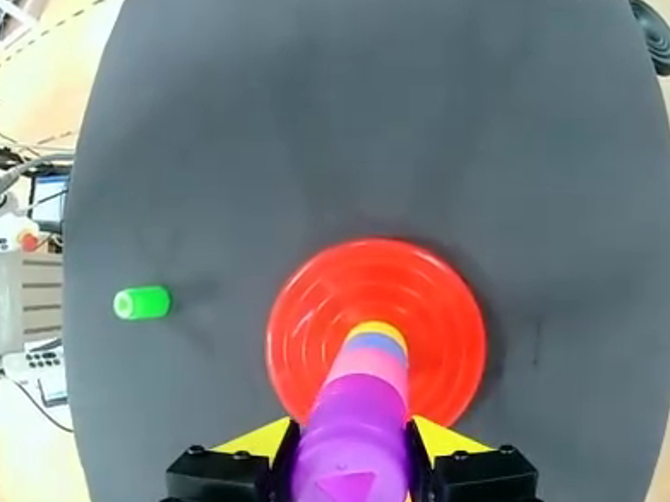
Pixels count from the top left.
Q1. Which is at a greater distance from the camera, the surface at column 98, row 456 or the surface at column 309, row 286?
1: the surface at column 309, row 286 2: the surface at column 98, row 456
A1. 2

Q2. The surface at column 309, row 286 is how far from the surface at column 98, row 456?
1: 21.4 centimetres 2: 54.9 centimetres 3: 34.3 centimetres 4: 13.4 centimetres
A2. 3

Q3. Say the depth of the surface at column 221, row 149.
1: 52.9 centimetres 2: 18.8 centimetres 3: 31.6 centimetres
A3. 3

